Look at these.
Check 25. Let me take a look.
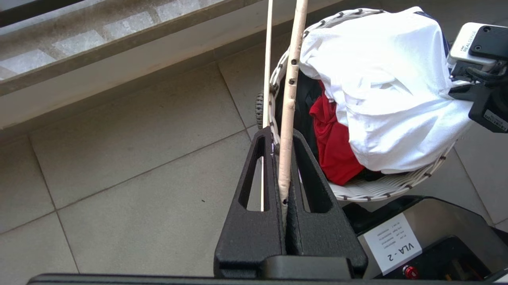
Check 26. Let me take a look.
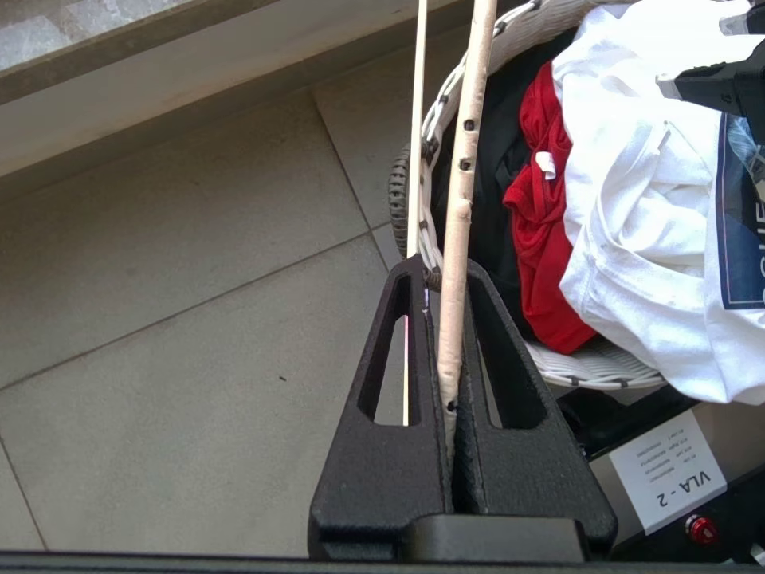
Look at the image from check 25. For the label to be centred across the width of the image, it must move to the left.
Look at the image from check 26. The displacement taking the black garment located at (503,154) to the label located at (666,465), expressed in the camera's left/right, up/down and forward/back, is 182 mm to the right, 301 mm down and 67 mm forward.
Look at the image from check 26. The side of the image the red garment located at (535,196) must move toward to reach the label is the right.
